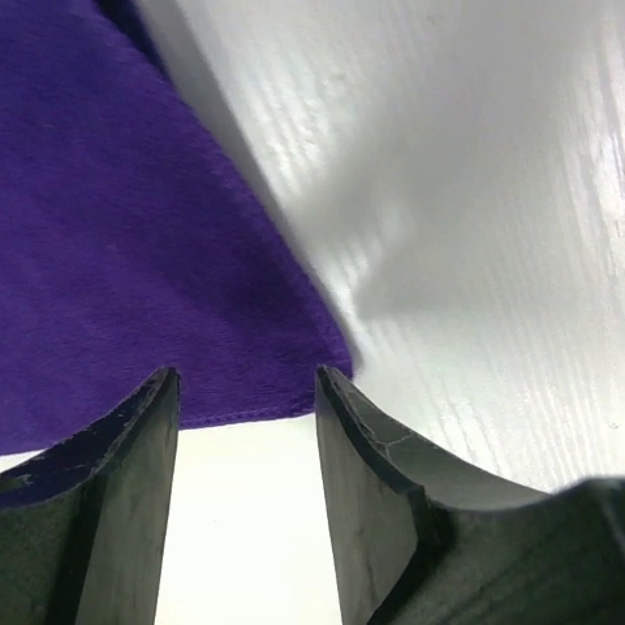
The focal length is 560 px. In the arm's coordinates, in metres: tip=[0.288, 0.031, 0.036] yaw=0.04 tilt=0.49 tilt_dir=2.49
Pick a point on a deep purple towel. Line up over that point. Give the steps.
Deep purple towel: pixel (13, 248)
Where the gripper would land: (279, 325)
Offset right in the picture ≈ -0.098 m
Offset up in the picture ≈ 0.008 m
Picture right, in the arm's axes = (cos(yaw), sin(yaw)) = (cos(0.04), sin(0.04)) = (0.999, 0.040)
Picture up, in the arm's axes = (-sin(yaw), cos(yaw)) = (-0.040, 0.999)
Move = offset right × picture right + offset up × picture up = -0.098 × (0.999, 0.040) + 0.008 × (-0.040, 0.999) = (-0.098, 0.004) m
Target = tip + move = (0.288, 0.031) + (-0.098, 0.004) = (0.190, 0.035) m
Length of the move = √((-0.098)² + 0.004²) = 0.098 m
Lined up to begin with (within 0.02 m)? 0.098 ≥ 0.02, so no
